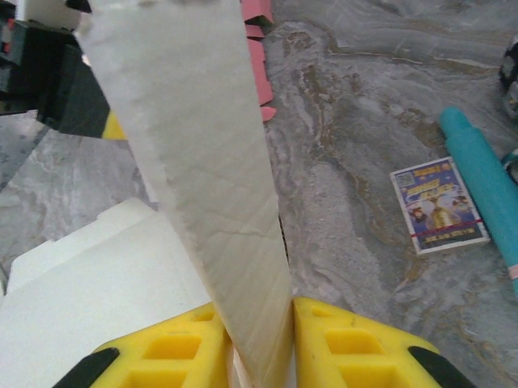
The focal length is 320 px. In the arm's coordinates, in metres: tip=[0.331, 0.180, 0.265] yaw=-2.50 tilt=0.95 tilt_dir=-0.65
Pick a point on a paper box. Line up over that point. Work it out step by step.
Paper box: pixel (198, 162)
Where the gripper would land: (356, 336)
Gap right in the picture ≈ 0.010 m, ignoring height (the point only appears left of the landing spot because of the viewpoint)
Gap up in the picture ≈ 0.019 m
Picture right, in the arm's axes = (cos(yaw), sin(yaw)) = (cos(-2.50), sin(-2.50)) = (-0.801, -0.598)
Picture up, in the arm's axes = (-sin(yaw), cos(yaw)) = (0.598, -0.801)
Move = gap right · picture right + gap up · picture up = 0.010 · (-0.801, -0.598) + 0.019 · (0.598, -0.801) = (0.003, -0.021) m
Target = tip + move = (0.331, 0.180) + (0.003, -0.021) = (0.334, 0.159) m
Length of the move = √(0.003² + (-0.021)²) = 0.021 m
Lined up already (within 0.02 m)? 0.021 ≥ 0.02, so no
